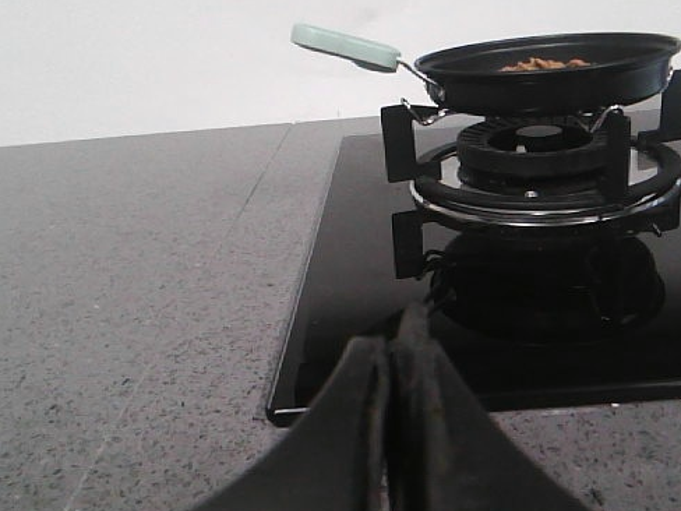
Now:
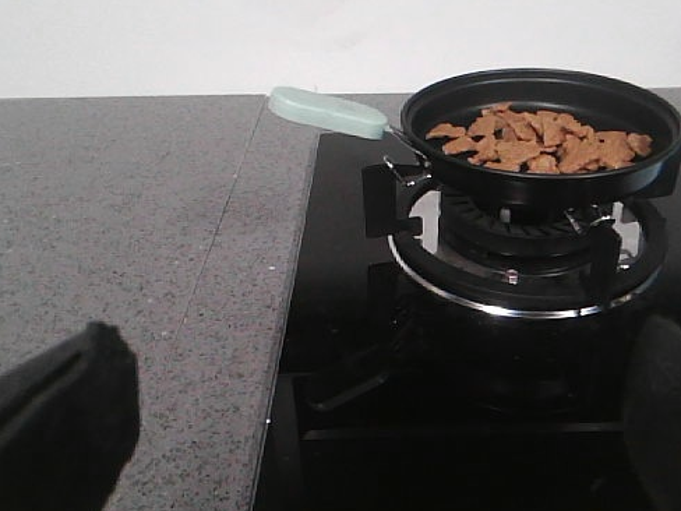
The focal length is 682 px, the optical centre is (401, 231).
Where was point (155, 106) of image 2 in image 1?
[189, 136]
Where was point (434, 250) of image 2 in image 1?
[454, 186]
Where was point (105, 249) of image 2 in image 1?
[141, 219]
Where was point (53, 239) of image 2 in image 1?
[93, 217]
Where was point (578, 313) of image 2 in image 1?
[599, 218]
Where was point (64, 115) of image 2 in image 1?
[106, 147]
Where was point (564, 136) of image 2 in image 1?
hidden
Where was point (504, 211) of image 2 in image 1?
[519, 147]
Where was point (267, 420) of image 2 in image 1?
[297, 307]
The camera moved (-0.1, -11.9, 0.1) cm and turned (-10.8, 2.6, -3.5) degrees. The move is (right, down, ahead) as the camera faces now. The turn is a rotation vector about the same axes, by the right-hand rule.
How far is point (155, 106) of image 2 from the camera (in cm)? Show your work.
In image 1: (189, 136)
Lens distortion: small
Without the rotation = (189, 136) rotated by (10.8, -2.6, 3.5) degrees = (154, -18)
Parallax in y = -18 - 106 = -124 px
Pixels from centre = -18 - 231 = -249 px
Depth = (focal length * move down - pixels from centre * move ahead) / parallax = (682 * (-11.9) - (-249) * 0.1) / (-124) = (-8115.8 - (-24.9)) / (-124) = -8090.9 / (-124) = 65.2 cm
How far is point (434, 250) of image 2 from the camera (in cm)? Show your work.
In image 1: (454, 186)
Lens distortion: small
Without the rotation = (454, 186) rotated by (10.8, -2.6, 3.5) degrees = (431, 57)
Parallax in y = 57 - 250 = -193 px
Pixels from centre = 57 - 231 = -174 px
Depth = (focal length * move down - pixels from centre * move ahead) / parallax = (682 * (-11.9) - (-174) * 0.1) / (-193) = (-8115.8 - (-17.4)) / (-193) = -8098.4 / (-193) = 42.0 cm
